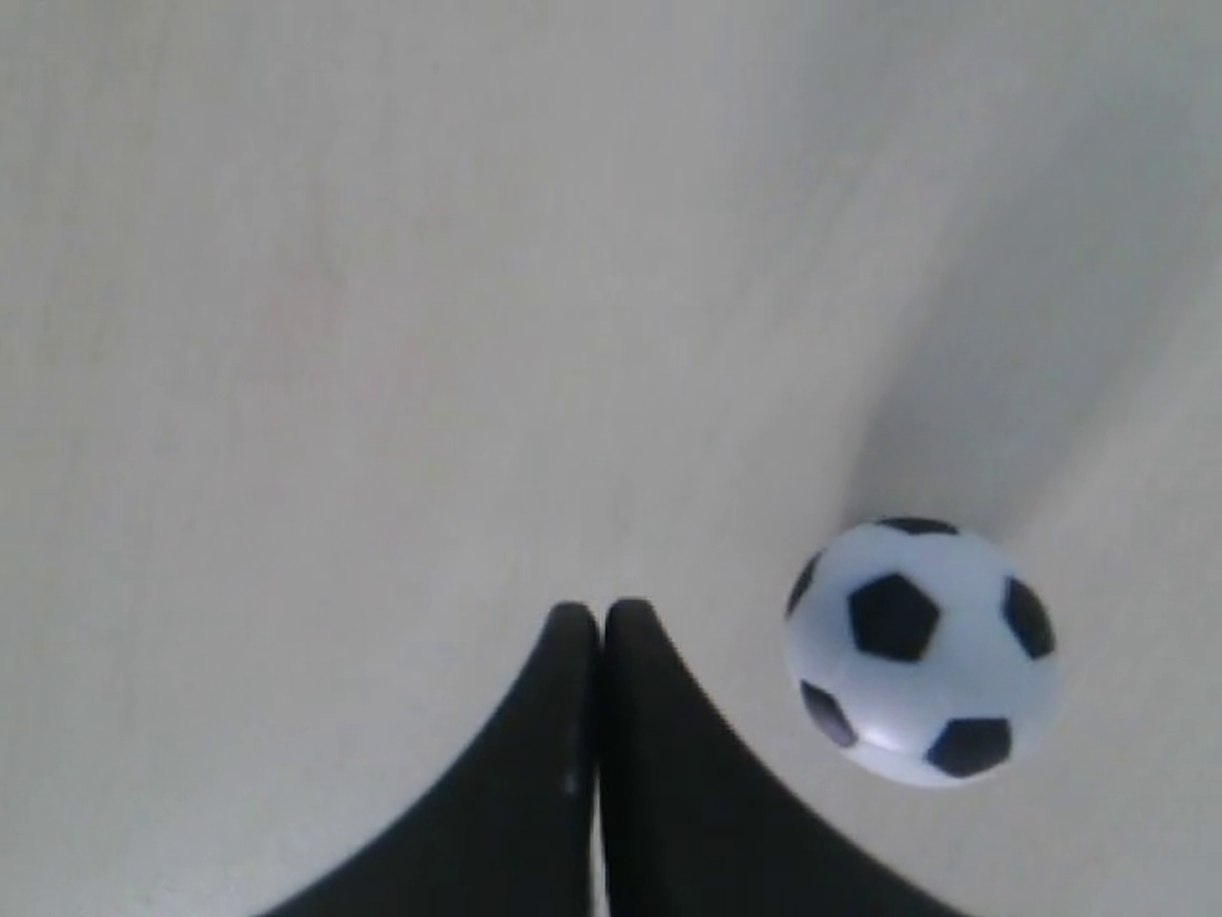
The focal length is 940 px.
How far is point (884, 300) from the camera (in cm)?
13.3
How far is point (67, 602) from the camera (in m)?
0.15
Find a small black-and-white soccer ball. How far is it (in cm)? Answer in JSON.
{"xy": [923, 650], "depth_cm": 11.4}
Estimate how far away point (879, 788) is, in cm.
15.6
